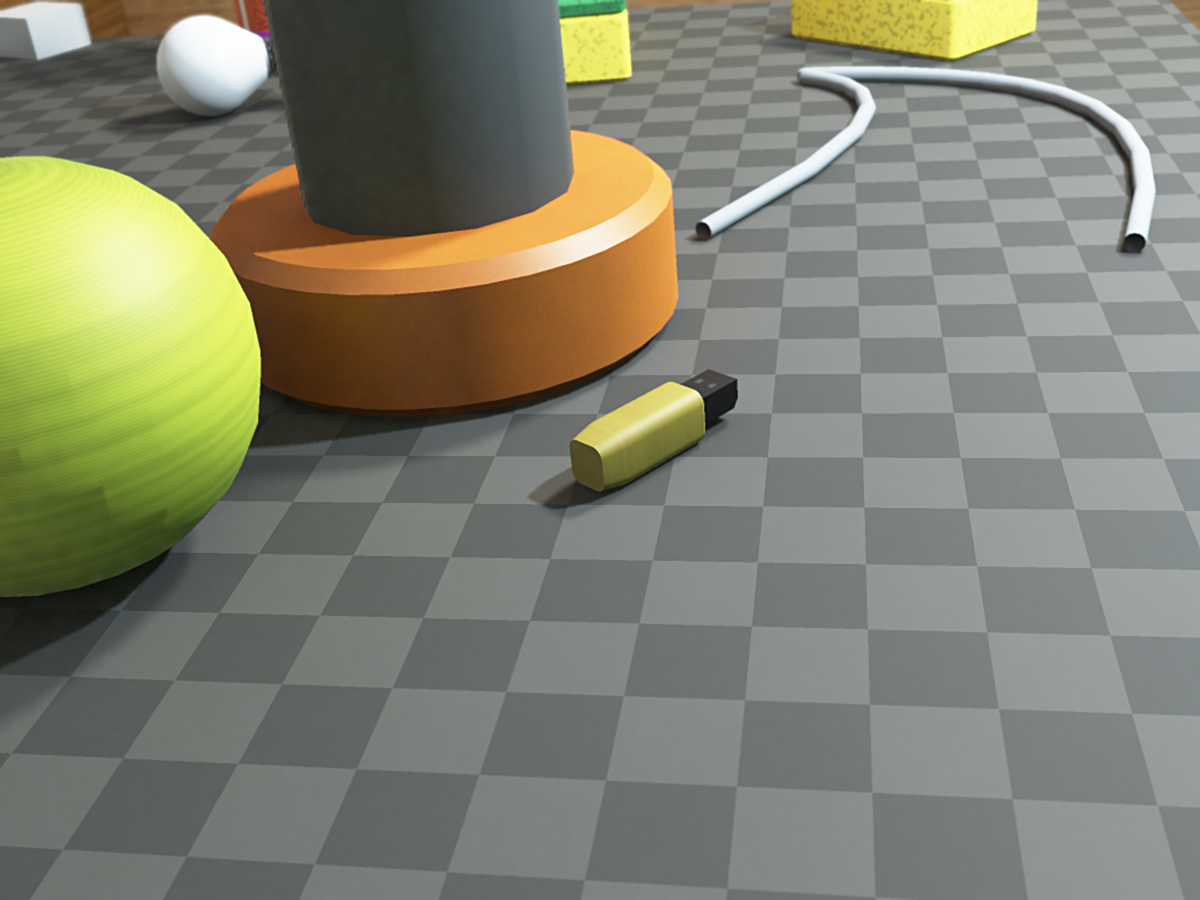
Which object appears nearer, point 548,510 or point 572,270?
point 548,510

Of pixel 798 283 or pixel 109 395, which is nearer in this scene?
pixel 109 395

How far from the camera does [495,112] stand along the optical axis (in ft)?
0.962

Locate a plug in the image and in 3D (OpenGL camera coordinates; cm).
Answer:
(650, 430), at (1.0, 0.4, -26.5)

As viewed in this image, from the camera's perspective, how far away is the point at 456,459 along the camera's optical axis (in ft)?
0.926

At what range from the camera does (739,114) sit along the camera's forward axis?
49.0 cm

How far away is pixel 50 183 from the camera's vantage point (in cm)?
22.5

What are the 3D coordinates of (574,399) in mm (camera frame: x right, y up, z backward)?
(-6, 11, -302)

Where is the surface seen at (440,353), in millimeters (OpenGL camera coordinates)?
(-34, 21, -289)

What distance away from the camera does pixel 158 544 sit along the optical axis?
238mm

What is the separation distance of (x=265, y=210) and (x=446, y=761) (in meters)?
0.171

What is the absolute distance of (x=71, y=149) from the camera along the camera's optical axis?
524mm

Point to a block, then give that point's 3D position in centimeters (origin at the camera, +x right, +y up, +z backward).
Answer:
(42, 30), at (-27.9, 21.0, -68.0)

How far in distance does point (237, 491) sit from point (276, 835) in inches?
4.04

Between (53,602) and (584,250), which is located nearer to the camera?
(53,602)

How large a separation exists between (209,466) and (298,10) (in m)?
0.107

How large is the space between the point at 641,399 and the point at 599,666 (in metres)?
0.071

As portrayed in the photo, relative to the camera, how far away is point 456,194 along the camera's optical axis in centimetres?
29.7

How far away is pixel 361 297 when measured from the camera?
0.284m
